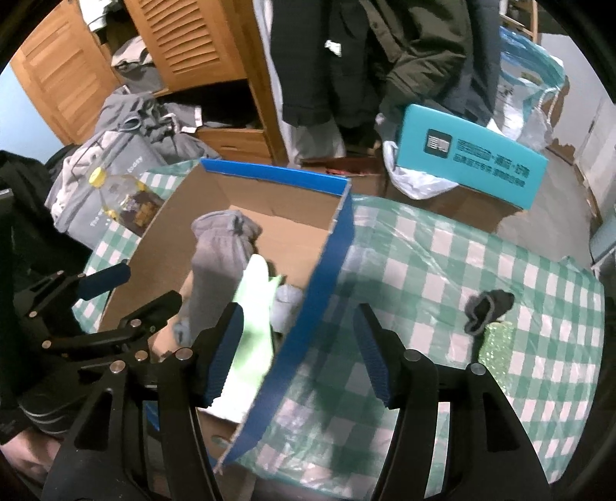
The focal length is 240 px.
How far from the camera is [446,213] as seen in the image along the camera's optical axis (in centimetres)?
50.1

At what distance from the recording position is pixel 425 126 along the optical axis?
1.169 ft

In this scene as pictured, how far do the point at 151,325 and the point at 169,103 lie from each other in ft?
3.48

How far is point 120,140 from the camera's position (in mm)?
439

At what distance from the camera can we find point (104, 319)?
223mm

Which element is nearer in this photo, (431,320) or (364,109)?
(431,320)

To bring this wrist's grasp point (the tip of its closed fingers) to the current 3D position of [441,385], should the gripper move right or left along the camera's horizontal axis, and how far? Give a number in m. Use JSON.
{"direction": "right", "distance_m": 0.049}

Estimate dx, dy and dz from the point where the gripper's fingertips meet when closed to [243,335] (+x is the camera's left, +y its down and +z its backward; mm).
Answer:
(61, 57, -113)

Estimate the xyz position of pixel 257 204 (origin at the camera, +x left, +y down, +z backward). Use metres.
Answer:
(0.062, -0.068, -0.356)

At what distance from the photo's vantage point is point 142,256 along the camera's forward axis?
26.7 centimetres

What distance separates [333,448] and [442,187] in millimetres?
483

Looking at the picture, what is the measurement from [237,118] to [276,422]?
44.01 inches

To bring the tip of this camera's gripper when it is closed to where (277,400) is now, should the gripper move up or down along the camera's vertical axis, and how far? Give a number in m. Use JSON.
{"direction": "down", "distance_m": 0.123}

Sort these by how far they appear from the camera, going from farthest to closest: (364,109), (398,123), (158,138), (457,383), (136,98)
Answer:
(158,138) > (136,98) > (364,109) > (398,123) > (457,383)

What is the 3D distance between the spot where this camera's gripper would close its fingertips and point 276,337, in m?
0.15

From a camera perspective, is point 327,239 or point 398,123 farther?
point 398,123

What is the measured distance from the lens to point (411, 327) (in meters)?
0.26

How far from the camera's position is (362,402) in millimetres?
227

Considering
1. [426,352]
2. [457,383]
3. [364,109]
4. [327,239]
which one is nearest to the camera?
[457,383]

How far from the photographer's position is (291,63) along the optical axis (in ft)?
1.30

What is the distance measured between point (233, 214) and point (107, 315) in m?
0.22

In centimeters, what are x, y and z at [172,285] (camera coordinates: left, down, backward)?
(19.5, 5.6, -32.8)

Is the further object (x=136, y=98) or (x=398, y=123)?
(x=136, y=98)

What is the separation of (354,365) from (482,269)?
228mm

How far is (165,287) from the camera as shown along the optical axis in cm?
31.7

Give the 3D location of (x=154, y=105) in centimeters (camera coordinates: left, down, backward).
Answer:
(55.5, -55.6, -66.7)

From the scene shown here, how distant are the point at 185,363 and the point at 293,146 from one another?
733 mm
